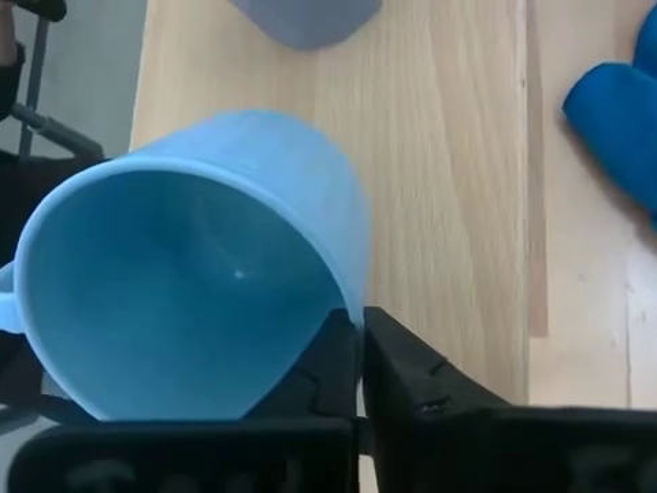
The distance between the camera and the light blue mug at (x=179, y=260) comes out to 162 mm.
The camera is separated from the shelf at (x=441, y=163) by 182 mm.
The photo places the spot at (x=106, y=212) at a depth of 128 mm.
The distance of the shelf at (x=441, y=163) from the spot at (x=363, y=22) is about 77 mm.
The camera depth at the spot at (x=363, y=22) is 202 mm.
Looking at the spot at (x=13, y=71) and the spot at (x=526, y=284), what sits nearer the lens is the spot at (x=526, y=284).
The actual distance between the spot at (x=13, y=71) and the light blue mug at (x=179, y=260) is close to 607 mm.
